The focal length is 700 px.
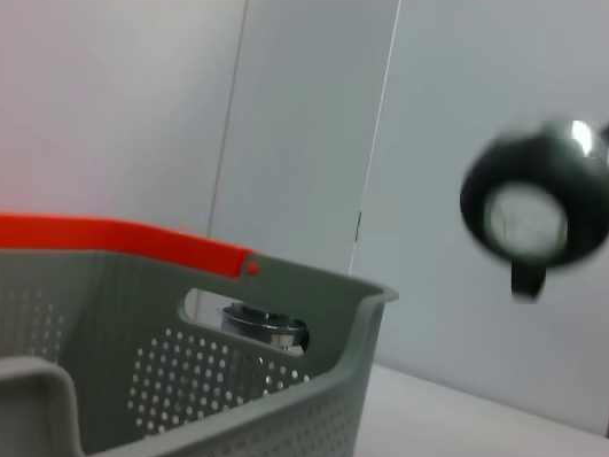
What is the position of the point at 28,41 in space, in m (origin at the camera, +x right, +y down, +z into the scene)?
(-0.189, -0.128, 0.484)

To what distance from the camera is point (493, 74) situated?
37.78 inches

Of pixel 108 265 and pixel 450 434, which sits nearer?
pixel 108 265

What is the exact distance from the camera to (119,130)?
573 mm

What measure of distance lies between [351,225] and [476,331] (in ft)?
0.75

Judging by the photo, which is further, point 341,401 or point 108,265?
point 108,265

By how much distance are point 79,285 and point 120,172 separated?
4.20 inches

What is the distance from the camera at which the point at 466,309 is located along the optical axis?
3.190 feet

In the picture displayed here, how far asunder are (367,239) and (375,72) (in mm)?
245

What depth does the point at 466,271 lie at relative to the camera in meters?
0.97

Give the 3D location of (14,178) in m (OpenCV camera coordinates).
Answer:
(-0.202, -0.035, 0.495)

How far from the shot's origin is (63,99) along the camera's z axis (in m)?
0.52

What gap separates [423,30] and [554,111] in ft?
0.73

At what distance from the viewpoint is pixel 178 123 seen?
635mm

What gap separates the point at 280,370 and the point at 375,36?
62.0 cm

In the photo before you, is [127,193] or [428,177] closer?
[127,193]

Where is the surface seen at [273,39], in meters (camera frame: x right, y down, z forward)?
(-0.033, -0.202, 0.746)

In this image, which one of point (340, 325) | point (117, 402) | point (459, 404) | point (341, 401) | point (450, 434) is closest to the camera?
point (341, 401)

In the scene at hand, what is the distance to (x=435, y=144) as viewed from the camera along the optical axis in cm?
99.8

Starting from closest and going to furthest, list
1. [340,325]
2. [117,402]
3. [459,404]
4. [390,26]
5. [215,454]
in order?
[215,454]
[340,325]
[117,402]
[459,404]
[390,26]

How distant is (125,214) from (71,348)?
125 millimetres

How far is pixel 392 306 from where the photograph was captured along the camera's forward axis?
1026 mm

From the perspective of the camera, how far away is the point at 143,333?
53.6cm
